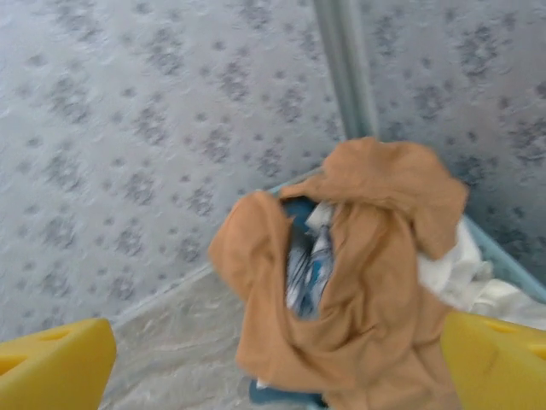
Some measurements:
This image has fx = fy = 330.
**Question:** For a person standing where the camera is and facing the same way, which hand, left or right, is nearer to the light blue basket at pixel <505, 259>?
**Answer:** right

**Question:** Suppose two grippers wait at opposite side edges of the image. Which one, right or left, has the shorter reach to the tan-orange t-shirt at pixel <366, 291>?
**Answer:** right

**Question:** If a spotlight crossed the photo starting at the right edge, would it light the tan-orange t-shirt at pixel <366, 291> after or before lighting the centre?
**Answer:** before

